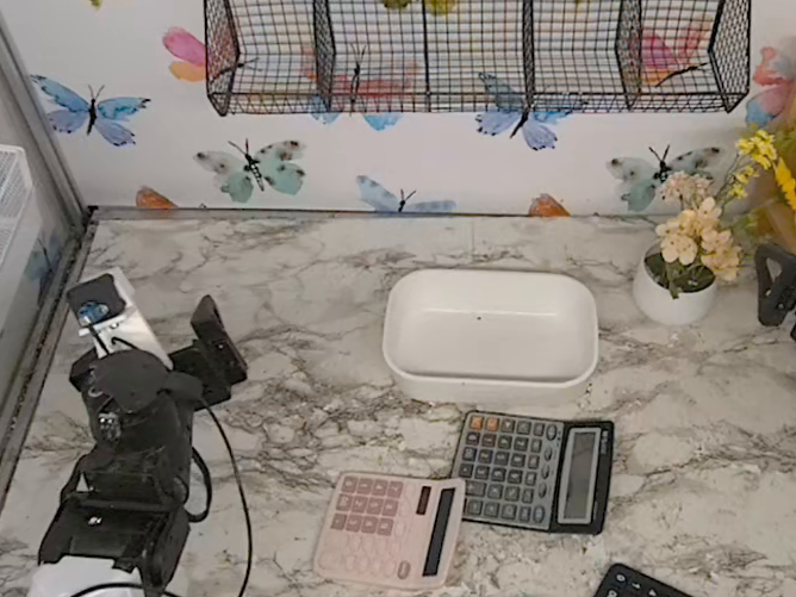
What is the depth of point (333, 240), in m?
1.215
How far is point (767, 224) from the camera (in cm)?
112.1
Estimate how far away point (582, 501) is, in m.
0.930
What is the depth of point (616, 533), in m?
0.943
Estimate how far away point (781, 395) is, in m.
1.059
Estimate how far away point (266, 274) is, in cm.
117.2
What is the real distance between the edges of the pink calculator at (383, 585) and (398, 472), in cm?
11.7
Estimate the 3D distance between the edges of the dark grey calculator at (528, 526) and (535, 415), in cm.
12.6
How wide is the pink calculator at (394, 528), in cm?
14.4
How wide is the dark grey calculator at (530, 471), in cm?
17.0
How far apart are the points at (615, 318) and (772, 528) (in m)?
0.310
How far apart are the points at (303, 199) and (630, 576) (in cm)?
66.6
